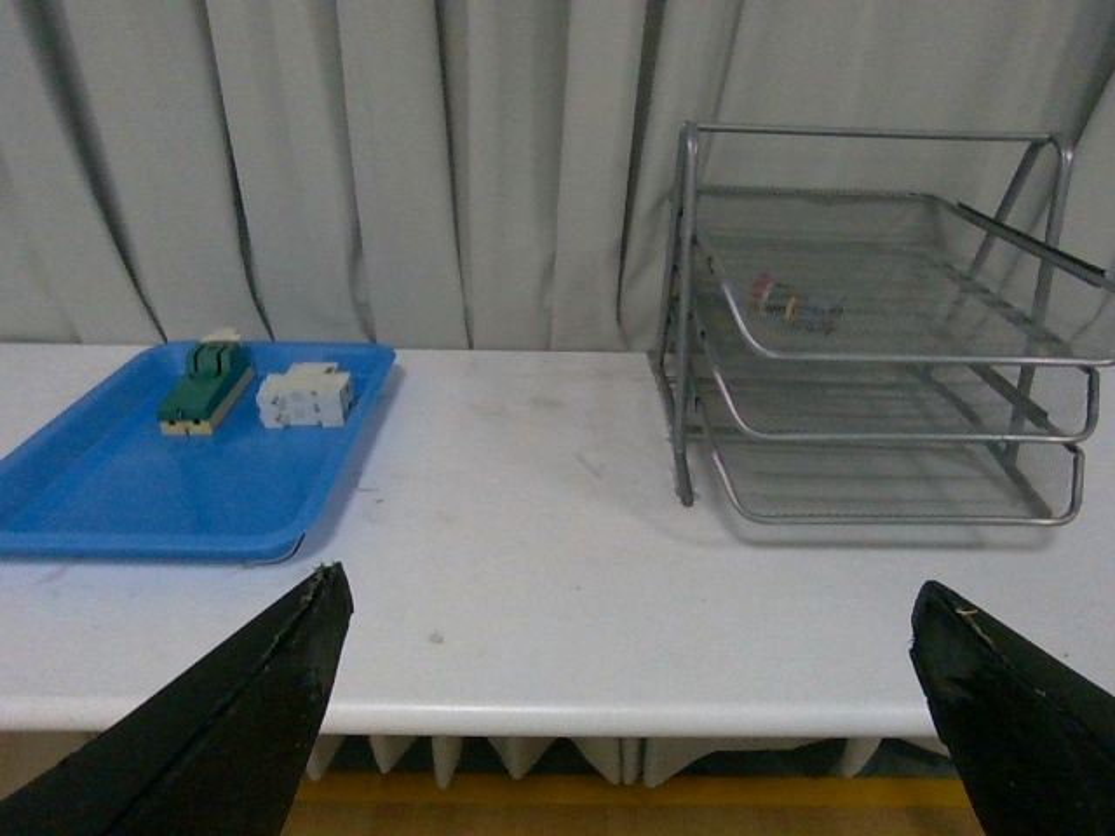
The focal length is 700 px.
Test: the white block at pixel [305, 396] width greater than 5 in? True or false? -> False.
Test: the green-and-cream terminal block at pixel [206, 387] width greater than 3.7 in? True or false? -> False.
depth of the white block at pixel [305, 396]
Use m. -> 0.601 m.
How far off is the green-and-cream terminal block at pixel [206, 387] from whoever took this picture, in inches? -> 24.8 in.
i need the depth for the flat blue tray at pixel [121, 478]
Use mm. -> 557 mm.
